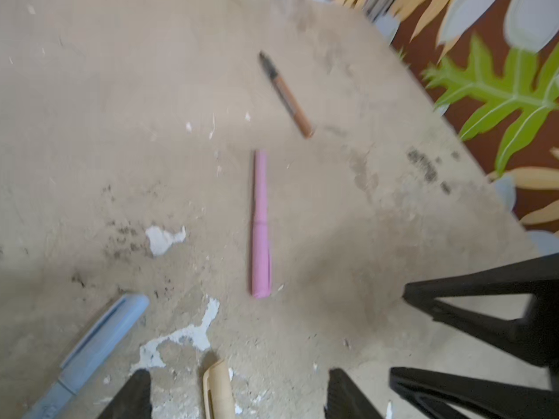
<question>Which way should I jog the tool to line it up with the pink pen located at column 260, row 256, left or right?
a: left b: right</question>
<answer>b: right</answer>
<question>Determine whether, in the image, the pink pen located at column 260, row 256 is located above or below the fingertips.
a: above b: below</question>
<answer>a: above</answer>
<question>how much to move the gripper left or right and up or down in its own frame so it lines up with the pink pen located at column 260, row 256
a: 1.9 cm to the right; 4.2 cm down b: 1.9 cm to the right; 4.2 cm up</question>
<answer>a: 1.9 cm to the right; 4.2 cm down</answer>
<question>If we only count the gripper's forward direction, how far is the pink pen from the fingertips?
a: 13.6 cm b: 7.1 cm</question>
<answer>a: 13.6 cm</answer>
